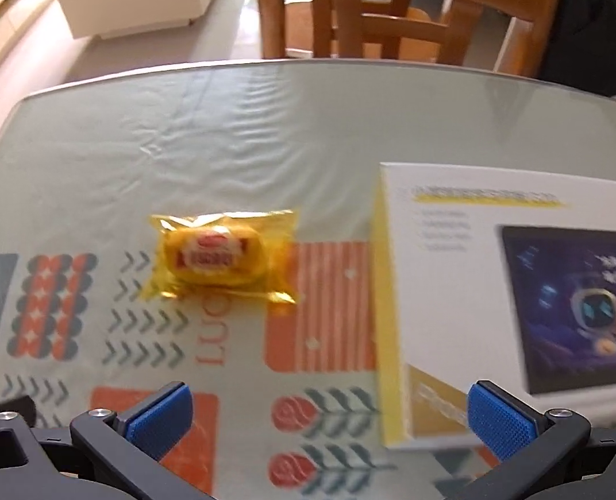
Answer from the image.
The estimated depth of pixel (242, 165) from the camera is fifteen inches.
The camera is separated from pixel (550, 448) by three inches.
The camera is separated from pixel (8, 51) by seventy-five inches.
The scene depth at pixel (127, 2) is sixty-three inches.
The depth of pixel (554, 122) is sixteen inches.
Along the camera's viewing axis, pixel (124, 130) is sixteen inches out.
Measured from the camera, pixel (264, 496) is ten inches away.
